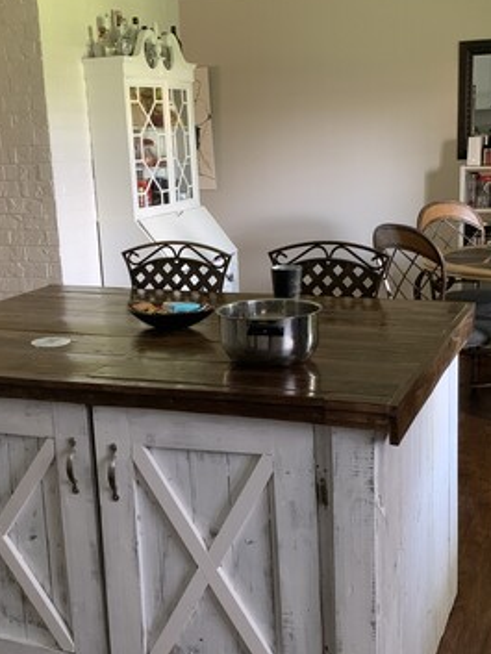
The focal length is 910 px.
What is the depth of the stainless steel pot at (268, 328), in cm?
195.0
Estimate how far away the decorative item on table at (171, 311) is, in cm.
241.6
